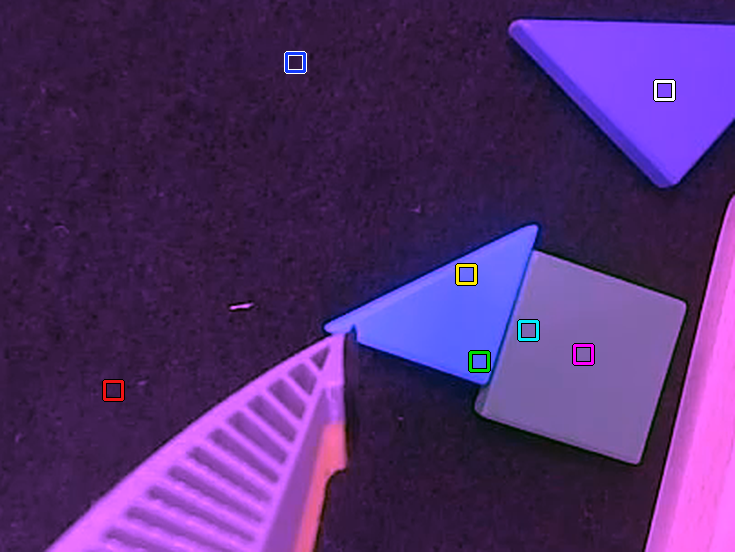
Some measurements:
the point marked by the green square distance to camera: 16.2 cm
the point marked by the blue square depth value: 16.5 cm
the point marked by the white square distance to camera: 16.6 cm
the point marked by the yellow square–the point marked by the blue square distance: 5.5 cm
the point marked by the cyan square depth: 16.3 cm
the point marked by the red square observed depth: 16.4 cm
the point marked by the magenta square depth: 16.4 cm
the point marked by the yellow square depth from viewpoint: 16.2 cm
